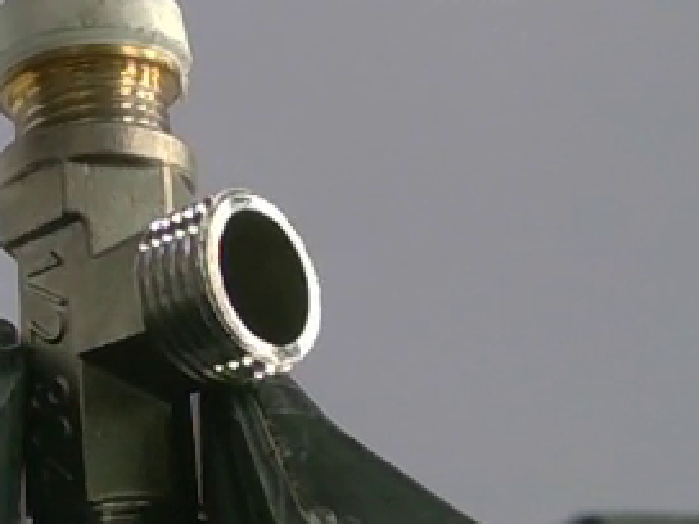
range to the point at (152, 268) (centimeters): 11.7
the point at (181, 65) depth estimate (centimeters): 14.1
the point at (124, 499) depth (from camera) (centimeters): 11.7
3D dist the point at (124, 499) to the point at (368, 412) (centimeters): 61.6
the point at (368, 412) depth (from camera) (centimeters): 72.9
nearest to cam (the point at (330, 432)|the point at (312, 42)): point at (330, 432)
camera range to the point at (389, 11) (centimeters): 73.2
Euclidean distance the point at (389, 11) to the point at (312, 42) (centimeters): 5.3
